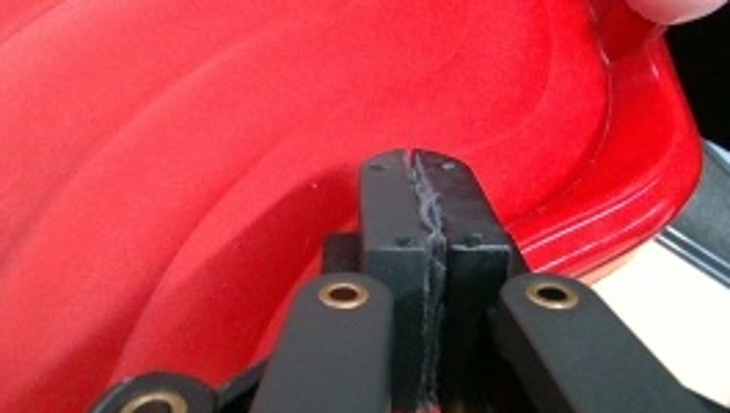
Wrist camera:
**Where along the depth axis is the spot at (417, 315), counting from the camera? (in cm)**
8.0

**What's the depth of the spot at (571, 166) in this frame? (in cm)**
14.6

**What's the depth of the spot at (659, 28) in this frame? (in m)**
0.161

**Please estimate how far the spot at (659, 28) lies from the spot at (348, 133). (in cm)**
10.0

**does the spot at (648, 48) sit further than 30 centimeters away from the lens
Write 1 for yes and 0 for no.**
0

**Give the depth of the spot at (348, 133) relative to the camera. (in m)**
0.115

